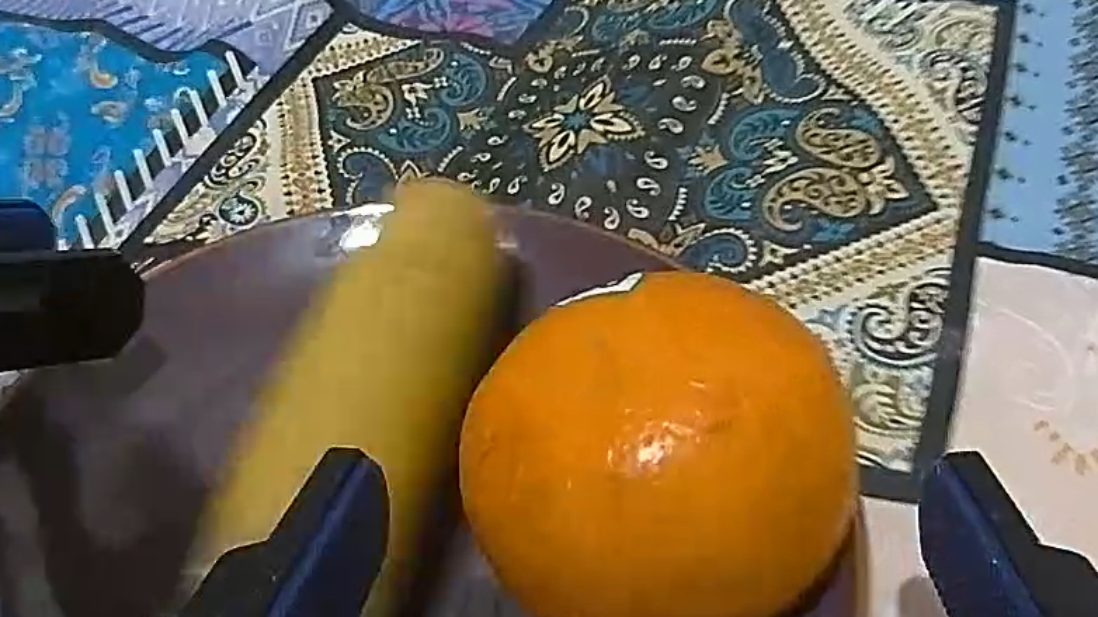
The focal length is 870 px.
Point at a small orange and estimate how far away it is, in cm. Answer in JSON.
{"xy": [662, 437], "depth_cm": 11.8}
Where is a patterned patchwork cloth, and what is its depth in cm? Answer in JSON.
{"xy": [997, 63], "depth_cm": 25.3}
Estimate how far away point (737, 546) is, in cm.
11.8
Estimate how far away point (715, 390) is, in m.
0.122
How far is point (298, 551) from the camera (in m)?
0.086
